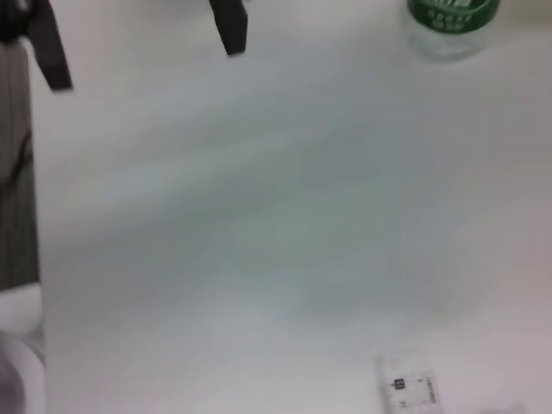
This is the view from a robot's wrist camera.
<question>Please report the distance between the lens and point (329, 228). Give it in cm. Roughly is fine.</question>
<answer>Looks like 32 cm.</answer>
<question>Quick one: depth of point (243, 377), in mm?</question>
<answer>Close to 290 mm.</answer>
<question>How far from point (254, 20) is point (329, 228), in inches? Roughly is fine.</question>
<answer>The distance is about 7 in.</answer>
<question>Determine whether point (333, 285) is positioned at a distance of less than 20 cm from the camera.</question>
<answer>no</answer>
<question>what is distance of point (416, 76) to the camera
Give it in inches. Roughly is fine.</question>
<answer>It's about 14 in away.</answer>
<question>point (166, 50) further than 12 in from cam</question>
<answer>yes</answer>
